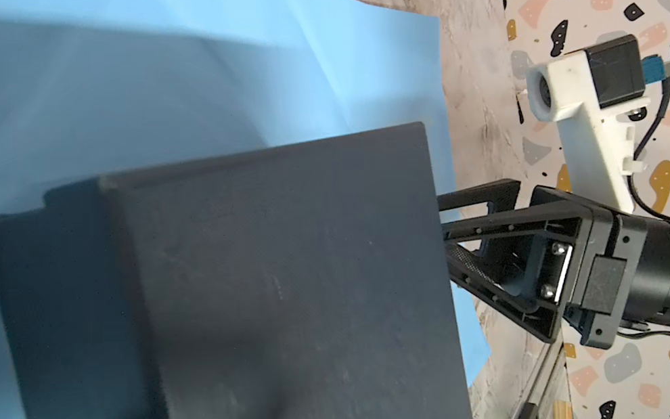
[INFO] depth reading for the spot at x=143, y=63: 0.161 m.
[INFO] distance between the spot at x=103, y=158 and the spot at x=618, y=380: 0.763 m.
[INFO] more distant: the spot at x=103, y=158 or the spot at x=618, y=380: The spot at x=618, y=380.
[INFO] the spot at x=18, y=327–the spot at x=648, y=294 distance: 0.285 m.
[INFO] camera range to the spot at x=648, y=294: 0.257 m.
